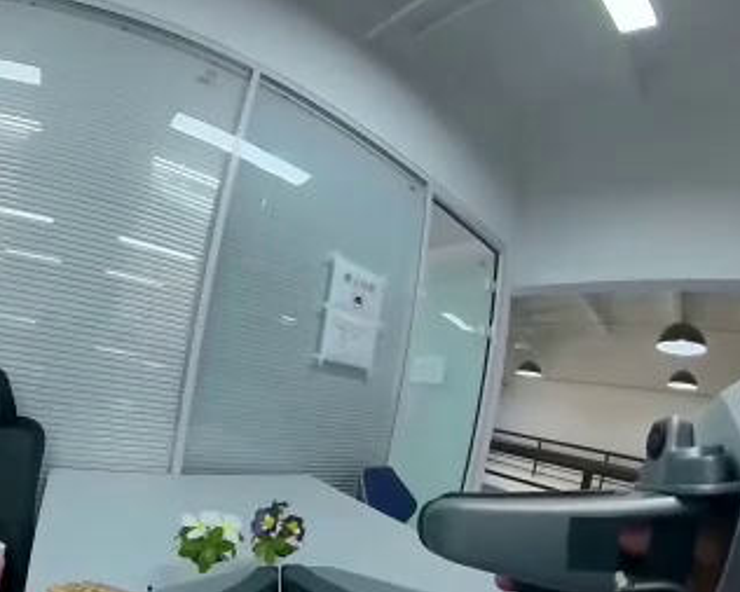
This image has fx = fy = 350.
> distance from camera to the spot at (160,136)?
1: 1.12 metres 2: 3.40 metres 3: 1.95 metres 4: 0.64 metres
1: 1.12 metres
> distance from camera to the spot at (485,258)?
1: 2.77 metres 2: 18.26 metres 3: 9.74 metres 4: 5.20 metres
1: 2.77 metres
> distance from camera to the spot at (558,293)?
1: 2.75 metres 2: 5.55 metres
1: 2.75 metres
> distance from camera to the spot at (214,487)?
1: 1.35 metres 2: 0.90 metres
2: 0.90 metres
